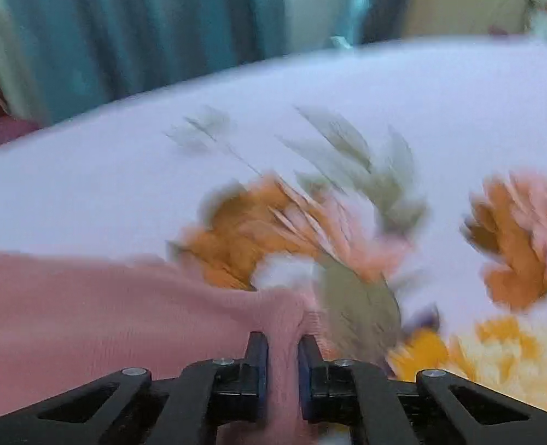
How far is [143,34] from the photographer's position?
1.070 metres

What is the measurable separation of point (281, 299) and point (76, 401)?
0.089 metres

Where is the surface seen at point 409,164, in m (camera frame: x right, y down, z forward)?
(0.086, -0.037, 0.247)

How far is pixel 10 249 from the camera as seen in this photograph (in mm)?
262

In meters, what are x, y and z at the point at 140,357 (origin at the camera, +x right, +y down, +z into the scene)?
(-0.051, 0.051, 0.145)

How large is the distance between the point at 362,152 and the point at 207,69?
39.85 inches

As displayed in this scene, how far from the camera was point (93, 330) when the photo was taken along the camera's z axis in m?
0.155

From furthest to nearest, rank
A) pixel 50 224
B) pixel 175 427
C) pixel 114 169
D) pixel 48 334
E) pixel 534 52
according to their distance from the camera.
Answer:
pixel 534 52, pixel 114 169, pixel 50 224, pixel 48 334, pixel 175 427

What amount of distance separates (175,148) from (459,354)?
0.806 feet

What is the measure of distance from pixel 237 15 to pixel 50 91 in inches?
25.45

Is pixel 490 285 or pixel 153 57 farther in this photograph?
pixel 153 57

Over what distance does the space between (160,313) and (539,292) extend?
0.561ft

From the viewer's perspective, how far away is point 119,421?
0.220 ft

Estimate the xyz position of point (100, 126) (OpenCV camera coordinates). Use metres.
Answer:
(-0.174, -0.099, 0.380)

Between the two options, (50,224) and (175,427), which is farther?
(50,224)

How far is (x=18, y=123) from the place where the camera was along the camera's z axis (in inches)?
48.37

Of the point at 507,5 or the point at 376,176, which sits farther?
the point at 507,5

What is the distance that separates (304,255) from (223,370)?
4.83 inches

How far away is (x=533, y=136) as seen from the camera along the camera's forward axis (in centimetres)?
24.8

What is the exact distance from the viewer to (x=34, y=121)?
4.151ft

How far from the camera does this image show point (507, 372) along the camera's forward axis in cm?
13.9

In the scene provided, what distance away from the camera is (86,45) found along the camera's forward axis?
105.2cm

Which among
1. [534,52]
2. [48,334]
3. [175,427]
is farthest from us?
[534,52]
